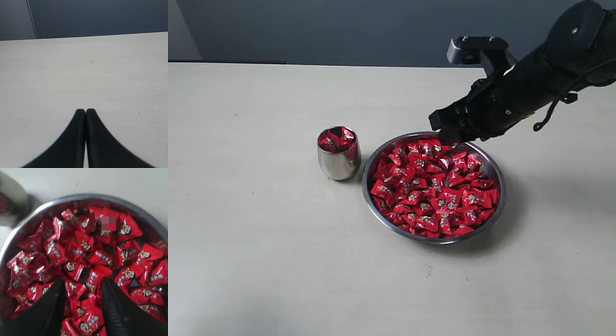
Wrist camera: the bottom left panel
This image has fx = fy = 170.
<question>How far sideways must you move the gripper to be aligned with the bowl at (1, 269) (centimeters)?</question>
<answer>Left: 10.8 cm.</answer>
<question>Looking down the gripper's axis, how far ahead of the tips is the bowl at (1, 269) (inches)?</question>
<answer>4.1 in.</answer>
